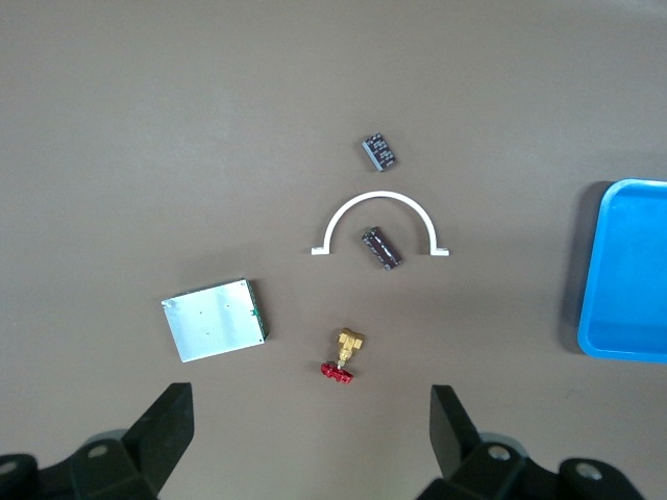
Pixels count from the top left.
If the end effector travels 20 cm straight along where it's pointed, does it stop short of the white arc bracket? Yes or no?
Yes

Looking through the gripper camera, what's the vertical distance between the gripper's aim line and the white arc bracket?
Up by 3.1 cm

